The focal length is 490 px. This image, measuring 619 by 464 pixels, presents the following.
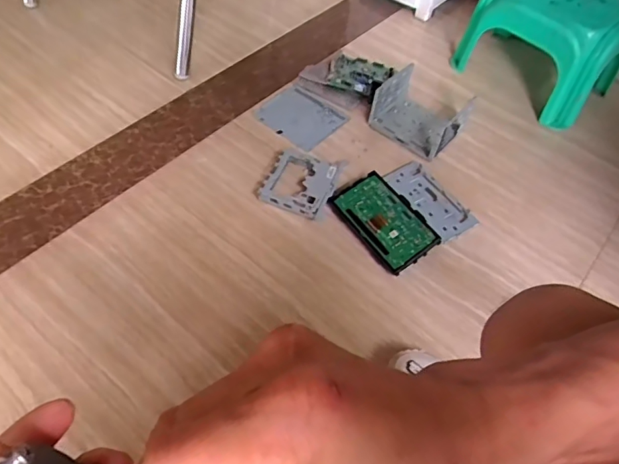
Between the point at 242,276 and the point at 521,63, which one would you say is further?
the point at 521,63

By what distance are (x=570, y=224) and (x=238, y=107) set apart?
0.750 meters

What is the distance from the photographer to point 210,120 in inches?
42.36

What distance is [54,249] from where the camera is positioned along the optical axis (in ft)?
2.880

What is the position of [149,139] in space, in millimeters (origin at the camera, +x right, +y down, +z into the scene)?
(-340, -196, 1037)

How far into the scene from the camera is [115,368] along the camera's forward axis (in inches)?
30.30

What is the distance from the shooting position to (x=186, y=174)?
100.2 centimetres

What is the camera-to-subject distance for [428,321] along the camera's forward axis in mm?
851

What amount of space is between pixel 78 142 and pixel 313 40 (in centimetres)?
59.1

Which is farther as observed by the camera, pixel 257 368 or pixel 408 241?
pixel 408 241

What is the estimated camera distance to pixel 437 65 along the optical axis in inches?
49.51

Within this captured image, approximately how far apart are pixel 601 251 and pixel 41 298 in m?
1.021

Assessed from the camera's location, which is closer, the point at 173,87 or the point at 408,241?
the point at 408,241

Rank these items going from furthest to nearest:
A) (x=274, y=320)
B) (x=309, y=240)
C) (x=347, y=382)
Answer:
(x=309, y=240) > (x=274, y=320) > (x=347, y=382)

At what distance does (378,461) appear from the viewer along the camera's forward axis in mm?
147

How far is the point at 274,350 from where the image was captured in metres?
0.161

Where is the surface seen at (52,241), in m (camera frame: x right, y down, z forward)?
(-0.465, 0.017, 0.888)

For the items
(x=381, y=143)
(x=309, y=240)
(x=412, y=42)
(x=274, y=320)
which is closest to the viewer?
(x=274, y=320)

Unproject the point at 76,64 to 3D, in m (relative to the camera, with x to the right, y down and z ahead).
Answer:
(-0.555, -0.401, 1.168)

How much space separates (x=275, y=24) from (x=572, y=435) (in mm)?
1322

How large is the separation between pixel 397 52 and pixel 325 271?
2.308 feet

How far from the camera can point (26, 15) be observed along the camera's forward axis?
125.1cm

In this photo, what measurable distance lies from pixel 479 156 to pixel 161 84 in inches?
29.13
